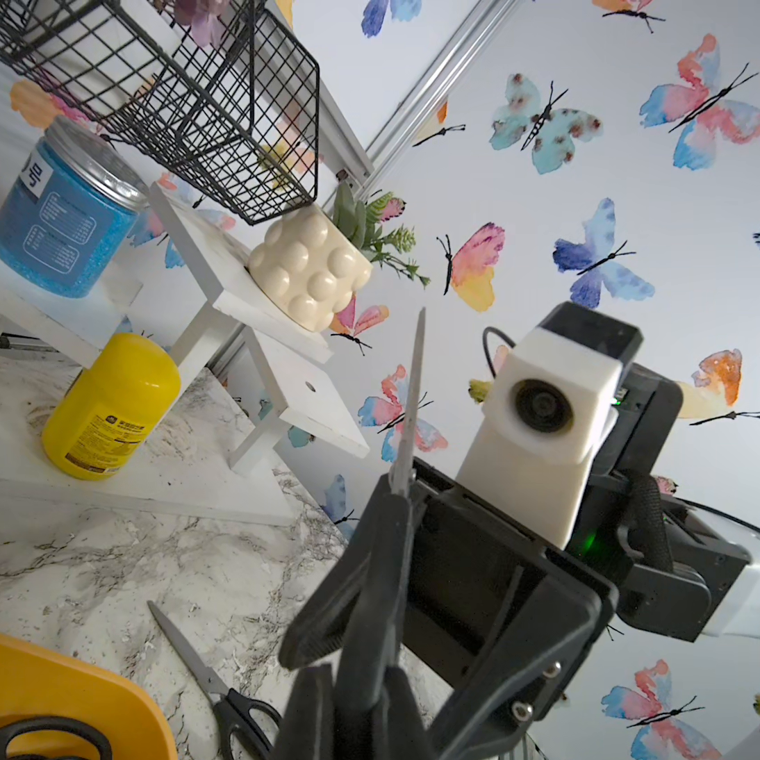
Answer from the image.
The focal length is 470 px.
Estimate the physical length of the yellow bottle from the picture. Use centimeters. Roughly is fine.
13
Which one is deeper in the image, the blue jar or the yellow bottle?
yellow bottle
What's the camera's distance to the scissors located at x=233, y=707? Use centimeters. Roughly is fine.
39
